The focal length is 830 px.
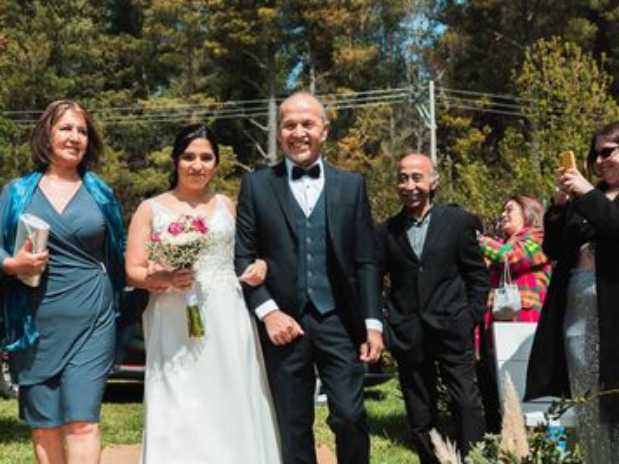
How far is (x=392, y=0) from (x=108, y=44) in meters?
13.2

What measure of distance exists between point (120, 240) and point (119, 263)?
0.42 ft

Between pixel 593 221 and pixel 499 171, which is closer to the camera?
pixel 593 221

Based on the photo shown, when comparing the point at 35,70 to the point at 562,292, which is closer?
the point at 562,292

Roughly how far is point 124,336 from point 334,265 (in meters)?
1.23

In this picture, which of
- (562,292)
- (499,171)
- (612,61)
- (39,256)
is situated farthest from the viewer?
(612,61)

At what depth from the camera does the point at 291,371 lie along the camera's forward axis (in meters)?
4.40

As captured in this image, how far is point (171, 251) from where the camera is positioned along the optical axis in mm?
4137

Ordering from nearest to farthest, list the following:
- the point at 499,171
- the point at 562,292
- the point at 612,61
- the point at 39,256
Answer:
the point at 39,256 < the point at 562,292 < the point at 499,171 < the point at 612,61

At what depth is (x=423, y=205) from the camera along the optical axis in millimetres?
5575

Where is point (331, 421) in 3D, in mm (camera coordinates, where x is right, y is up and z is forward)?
(114, -1010, 4434)

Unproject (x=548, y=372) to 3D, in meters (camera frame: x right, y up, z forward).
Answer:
(1.40, -0.84, 5.10)

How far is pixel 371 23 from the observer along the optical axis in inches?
1581

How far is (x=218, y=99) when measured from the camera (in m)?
38.9

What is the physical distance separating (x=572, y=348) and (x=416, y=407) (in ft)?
3.32

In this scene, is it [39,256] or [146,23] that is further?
[146,23]

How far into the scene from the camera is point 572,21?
3338 centimetres

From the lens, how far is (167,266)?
4.17m

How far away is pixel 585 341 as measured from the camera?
198 inches

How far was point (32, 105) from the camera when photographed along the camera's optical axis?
35848mm

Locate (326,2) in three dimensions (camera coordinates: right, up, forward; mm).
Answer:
(644, 10060, 37767)

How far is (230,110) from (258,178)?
113 feet

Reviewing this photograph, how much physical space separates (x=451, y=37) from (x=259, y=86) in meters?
8.65
